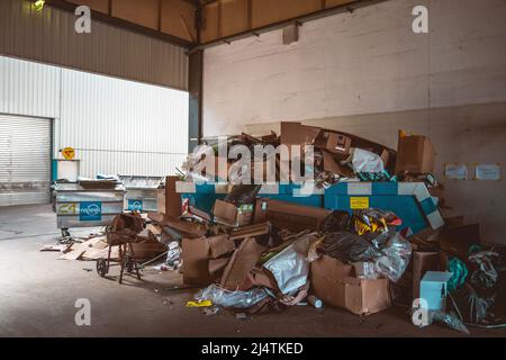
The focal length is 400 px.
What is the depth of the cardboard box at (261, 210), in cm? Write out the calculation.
Edges: (260, 198), (259, 223)
True size ≈ 26.7 cm
Size in the image = √((260 − 259)² + (223 − 198)²) = 25 px
Depth = focal length × true size / size in the image = 400 × 26.7 / 25 = 427.2 cm
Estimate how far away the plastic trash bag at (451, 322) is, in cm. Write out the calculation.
Edges: (432, 314), (469, 331)
True size ≈ 30.2 cm
Size in the image = √((469 − 432)² + (331 − 314)²) = 41 px
Depth = focal length × true size / size in the image = 400 × 30.2 / 41 = 294.6 cm
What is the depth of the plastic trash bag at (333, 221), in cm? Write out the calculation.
Edges: (320, 223), (351, 219)
True size ≈ 31.0 cm
Size in the image = √((351 − 320)² + (223 − 219)²) = 31 px
Depth = focal length × true size / size in the image = 400 × 31.0 / 31 = 400.0 cm
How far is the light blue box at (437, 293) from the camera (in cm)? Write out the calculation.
Edges: (435, 271), (435, 310)
True size ≈ 30.7 cm
Size in the image = 310 − 271 = 39 px
Depth = focal length × true size / size in the image = 400 × 30.7 / 39 = 314.9 cm
